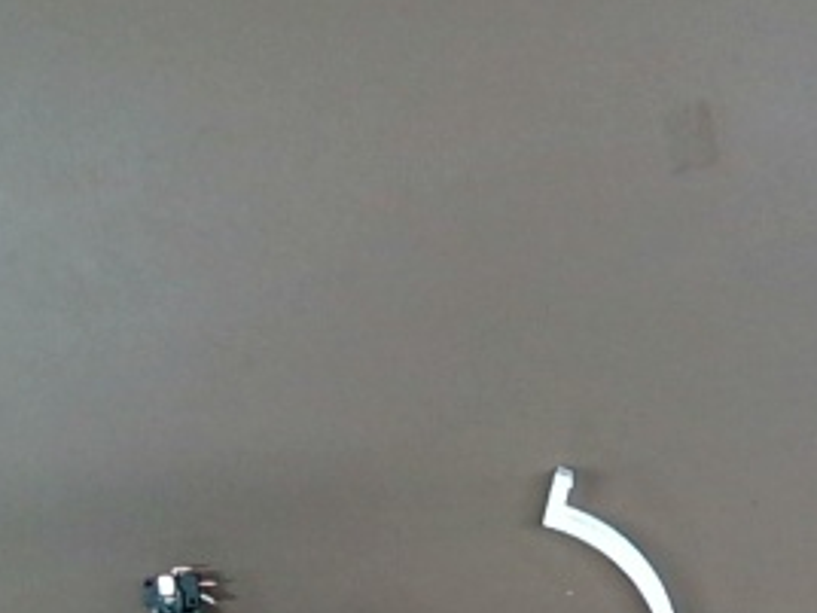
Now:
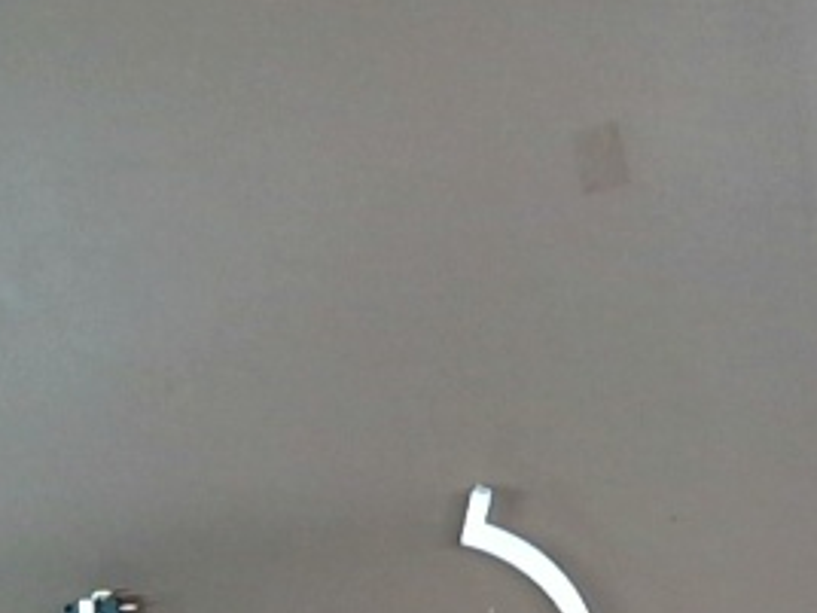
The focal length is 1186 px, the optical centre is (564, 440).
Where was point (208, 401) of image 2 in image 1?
[289, 378]
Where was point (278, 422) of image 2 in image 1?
[359, 400]
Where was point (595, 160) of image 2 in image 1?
[685, 139]
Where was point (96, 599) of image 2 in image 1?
[175, 575]
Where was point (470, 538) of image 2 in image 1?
[552, 519]
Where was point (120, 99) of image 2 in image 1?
[204, 72]
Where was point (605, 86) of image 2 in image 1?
[696, 64]
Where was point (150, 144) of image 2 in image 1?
[234, 119]
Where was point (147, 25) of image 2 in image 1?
out of view
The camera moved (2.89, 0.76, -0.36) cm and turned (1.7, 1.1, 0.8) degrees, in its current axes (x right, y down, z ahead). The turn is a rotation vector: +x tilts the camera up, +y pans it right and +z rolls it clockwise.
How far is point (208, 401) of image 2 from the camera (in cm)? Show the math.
Same point in image 1: (289, 378)
Lens distortion: small
Without the rotation = (289, 378) rotated by (-1.7, -1.1, -0.8) degrees = (265, 417)
Shift in x = 265 - 208 = 57 px
Pixels from centre = 265 - 564 = -299 px
Depth = (focal length · move right - pixels from centre · move ahead) / shift = (1186 · 2.89 - (-299) · (-0.36)) / 57 = (3427.54 - 107.64) / 57 = 3319.9 / 57 = 58.2 cm
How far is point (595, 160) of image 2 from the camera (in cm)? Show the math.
Same point in image 1: (685, 139)
Lens distortion: small
Without the rotation = (685, 139) rotated by (-1.7, -1.1, -0.8) degrees = (657, 175)
Shift in x = 657 - 595 = 62 px
Pixels from centre = 657 - 564 = 93 px
Depth = (focal length · move right - pixels from centre · move ahead) / shift = (1186 · 2.89 - 93 · (-0.36)) / 62 = (3427.54 - (-33.48)) / 62 = 3461.02 / 62 = 55.8 cm
